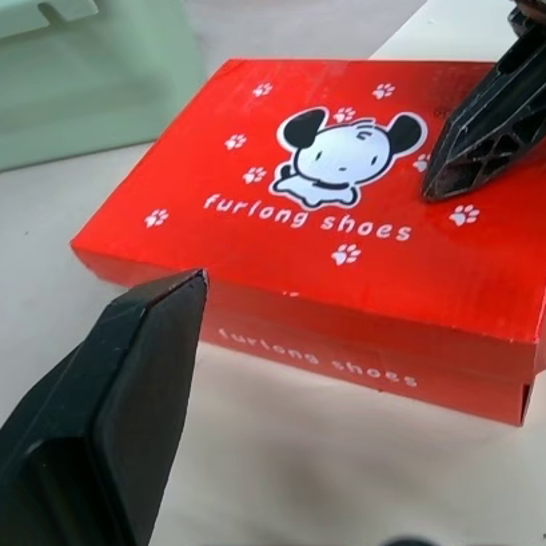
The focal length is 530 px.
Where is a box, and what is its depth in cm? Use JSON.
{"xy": [281, 184], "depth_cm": 23.2}
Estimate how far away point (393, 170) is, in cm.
22.0
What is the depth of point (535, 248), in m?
0.18
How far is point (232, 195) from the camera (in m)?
0.24
